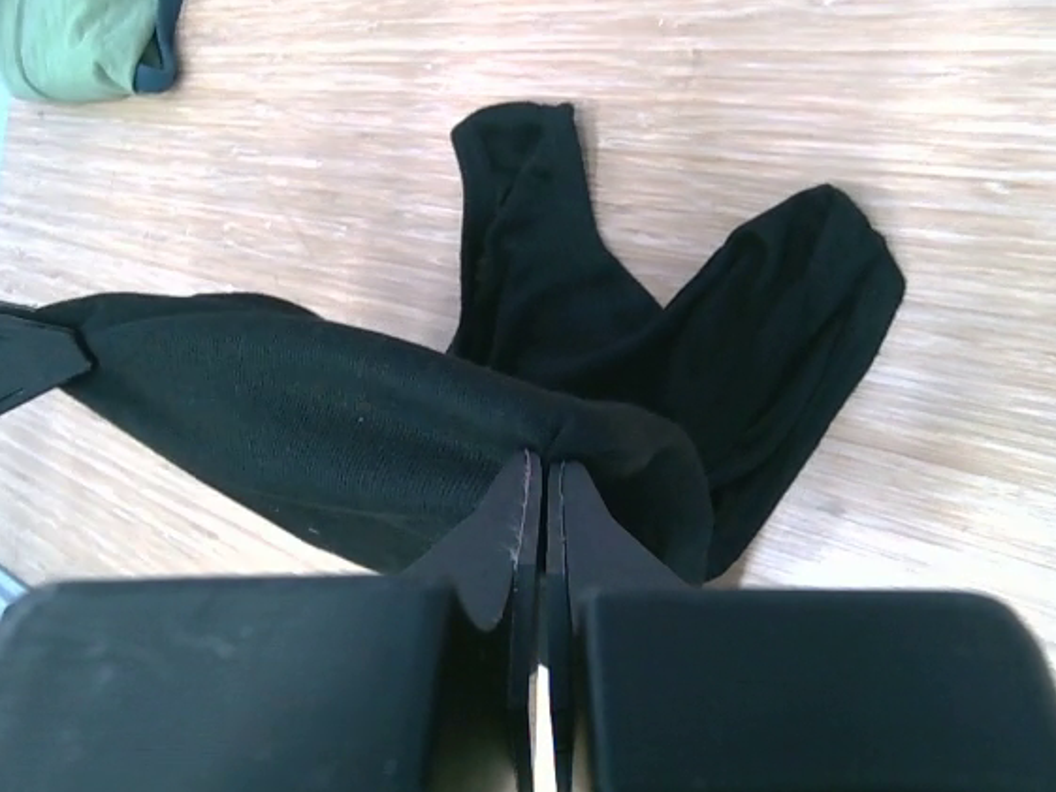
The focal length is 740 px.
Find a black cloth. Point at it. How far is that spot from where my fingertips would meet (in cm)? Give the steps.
Where the fingertips would meet: at (546, 468), depth ≈ 14.9 cm
Black cloth: at (362, 437), depth ≈ 17.4 cm
Forward = object depth - fingertip depth = 17.4 - 14.9 = 2.5 cm
Right of the fingertips ≈ -4.4 cm
Down from the fingertips ≈ -0.4 cm
Distance = √(forward² + right² + down²) = √(2.5² + (-4.4)² + (-0.4)²) = 5.1 cm
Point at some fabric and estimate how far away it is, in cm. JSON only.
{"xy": [87, 8], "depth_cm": 48.6}
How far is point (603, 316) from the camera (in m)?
0.32
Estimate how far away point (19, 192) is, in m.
0.61
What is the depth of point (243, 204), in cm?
45.7
